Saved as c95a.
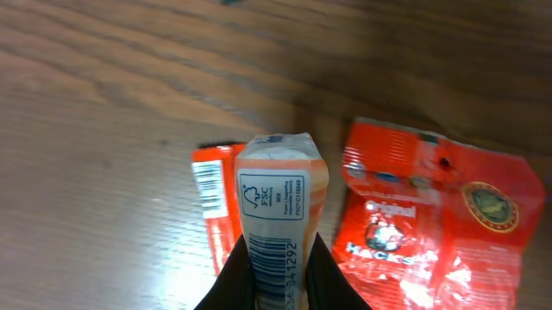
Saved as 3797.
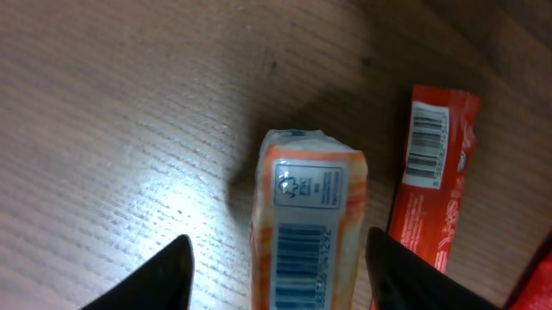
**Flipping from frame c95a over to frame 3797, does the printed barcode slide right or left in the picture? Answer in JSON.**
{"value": "right"}

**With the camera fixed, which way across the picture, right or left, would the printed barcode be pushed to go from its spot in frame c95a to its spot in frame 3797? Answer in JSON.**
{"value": "right"}

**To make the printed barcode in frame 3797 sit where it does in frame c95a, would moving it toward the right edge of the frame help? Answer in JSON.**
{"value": "no"}

